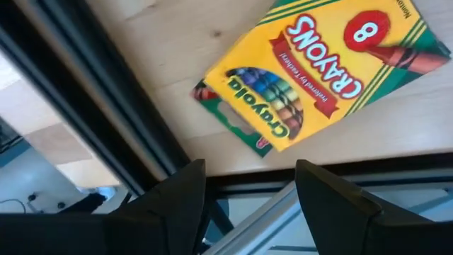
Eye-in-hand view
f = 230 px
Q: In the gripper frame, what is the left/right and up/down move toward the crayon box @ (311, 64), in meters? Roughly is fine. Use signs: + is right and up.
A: 0.03, 0.05
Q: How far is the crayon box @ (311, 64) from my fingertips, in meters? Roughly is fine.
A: 0.06
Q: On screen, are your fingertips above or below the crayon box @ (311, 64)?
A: below
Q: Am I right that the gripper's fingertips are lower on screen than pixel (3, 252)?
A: no
